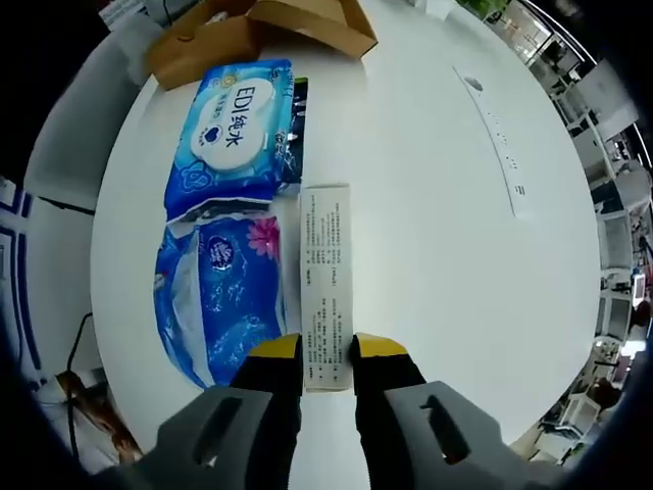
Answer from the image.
the spot at pixel (437, 362) distance from the spot at pixel (253, 70) (cm): 35.6
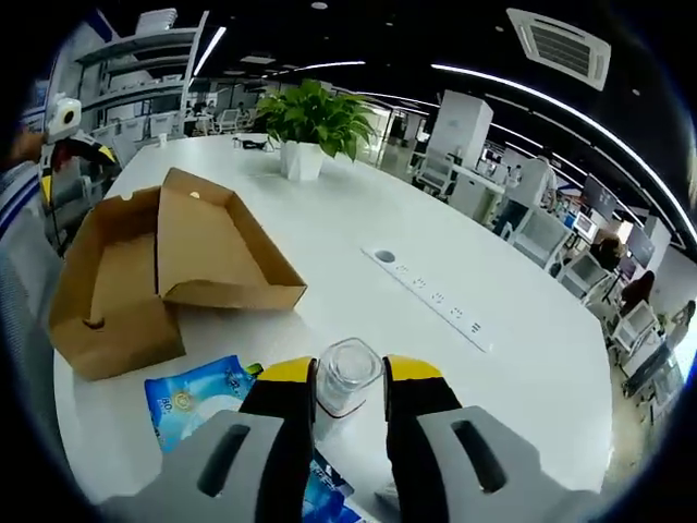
the spot at pixel (181, 352) distance from the spot at pixel (264, 209) (cm): 37.4
